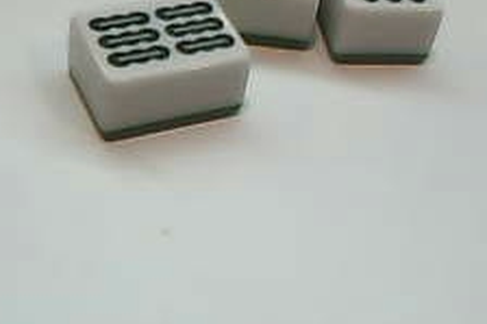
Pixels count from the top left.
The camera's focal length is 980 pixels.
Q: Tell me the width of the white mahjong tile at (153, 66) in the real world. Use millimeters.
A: 49 millimetres
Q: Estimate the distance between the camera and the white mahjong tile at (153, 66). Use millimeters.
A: 267 millimetres
